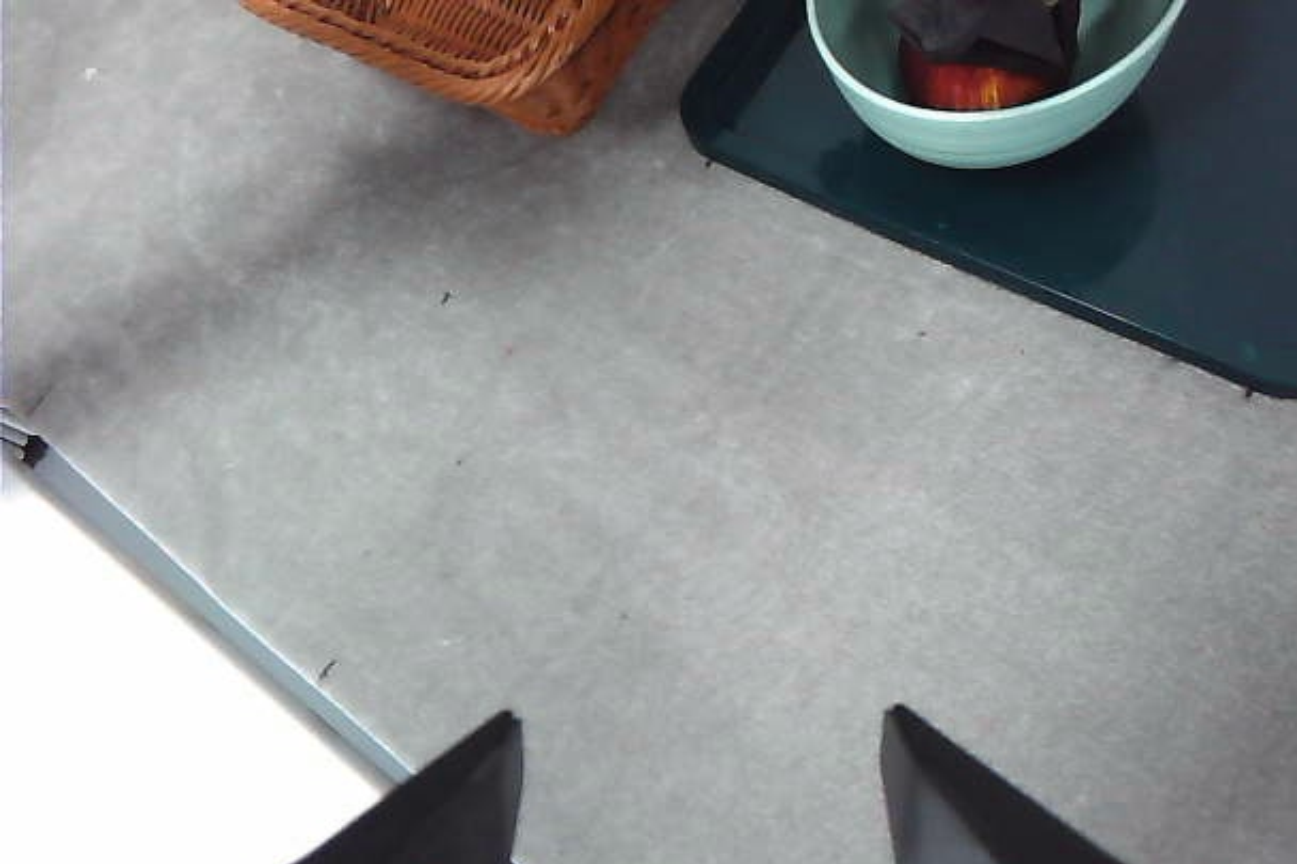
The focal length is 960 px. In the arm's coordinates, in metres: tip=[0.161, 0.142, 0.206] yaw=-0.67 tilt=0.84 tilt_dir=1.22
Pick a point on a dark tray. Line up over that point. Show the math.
Dark tray: at (1197, 229)
Where the gripper would land: (902, 850)
Error right in the picture ≈ 0.112 m
Error up in the picture ≈ 0.191 m
Picture right, in the arm's axes = (cos(yaw), sin(yaw)) = (cos(-0.67), sin(-0.67)) = (0.784, -0.621)
Picture up, in the arm's axes = (-sin(yaw), cos(yaw)) = (0.621, 0.784)
Move = error right × picture right + error up × picture up = 0.112 × (0.784, -0.621) + 0.191 × (0.621, 0.784) = (0.206, 0.080) m
New position = tip + move = (0.161, 0.142) + (0.206, 0.080) = (0.367, 0.222) m
Length of the move = √(0.206² + 0.080²) = 0.221 m
Lined up before moving (within 0.02 m)? 0.221 ≥ 0.02, so no
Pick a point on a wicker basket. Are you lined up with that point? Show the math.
Wicker basket: at (538, 62)
Where the gripper would land: (902, 850)
Error right in the picture ≈ -0.099 m
Error up in the picture ≈ 0.263 m
Picture right, in the arm's axes = (cos(yaw), sin(yaw)) = (cos(-0.67), sin(-0.67)) = (0.784, -0.621)
Picture up, in the arm's axes = (-sin(yaw), cos(yaw)) = (0.621, 0.784)
Move = error right × picture right + error up × picture up = -0.099 × (0.784, -0.621) + 0.263 × (0.621, 0.784) = (0.086, 0.268) m
New position = tip + move = (0.161, 0.142) + (0.086, 0.268) = (0.247, 0.410) m
Length of the move = √(0.086² + 0.268²) = 0.281 m
Lined up (within 0.02 m)? 0.281 ≥ 0.02, so no
